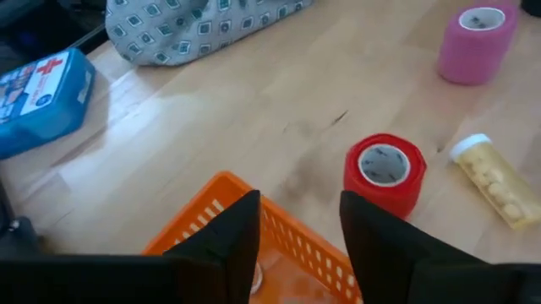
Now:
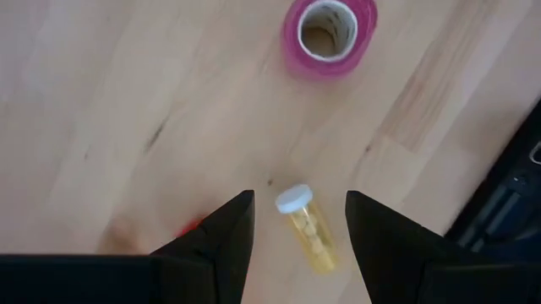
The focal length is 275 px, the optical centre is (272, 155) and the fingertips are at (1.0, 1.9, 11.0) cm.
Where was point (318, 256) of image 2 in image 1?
[505, 204]
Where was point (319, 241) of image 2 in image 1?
[504, 188]
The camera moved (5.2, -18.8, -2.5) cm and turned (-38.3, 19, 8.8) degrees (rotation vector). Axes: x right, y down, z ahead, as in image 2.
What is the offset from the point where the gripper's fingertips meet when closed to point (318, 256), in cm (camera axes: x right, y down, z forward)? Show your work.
Match in image 1: (505, 204)
Lens distortion: small
With the camera's turn undone = (505, 204) rotated by (38.3, -19, -8.8) degrees = (389, -14)
Parallax in y = -14 - 256 = -270 px
Pixels from centre = -14 - 155 = -169 px
Depth = (focal length · move down - pixels from centre · move ahead) / parallax = (275 · (-18.8) - (-169) · (-2.5)) / (-270) = (-5170 - 422.5) / (-270) = -5592.5 / (-270) = 20.7 cm
Right of the camera = (x - centre x) · depth / focal length = (318 - 272) · 20.7 / 275 = 3.5 cm
Down from the camera = (y - centre y) · depth / focal length = (256 - 155) · 20.7 / 275 = 7.6 cm
Offset = (right, down, depth) - fingertips = (3.5, 7.6, 20.7) - (1.0, 1.9, 11.0) = (2.5, 5.7, 9.7) cm
Between the fingers? no
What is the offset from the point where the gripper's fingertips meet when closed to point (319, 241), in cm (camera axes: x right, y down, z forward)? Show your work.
Match in image 1: (504, 188)
Lens distortion: small
With the camera's turn undone = (504, 188) rotated by (38.3, -19, -8.8) degrees = (392, -32)
Parallax in y = -32 - 241 = -273 px
Pixels from centre = -32 - 155 = -187 px
Depth = (focal length · move down - pixels from centre · move ahead) / parallax = (275 · (-18.8) - (-187) · (-2.5)) / (-273) = (-5170 - 467.5) / (-273) = -5637.5 / (-273) = 20.7 cm
Right of the camera = (x - centre x) · depth / focal length = (319 - 272) · 20.7 / 275 = 3.5 cm
Down from the camera = (y - centre y) · depth / focal length = (241 - 155) · 20.7 / 275 = 6.5 cm
Offset = (right, down, depth) - fingertips = (3.5, 6.5, 20.7) - (1.0, 1.9, 11.0) = (2.5, 4.6, 9.7) cm
Between the fingers? no
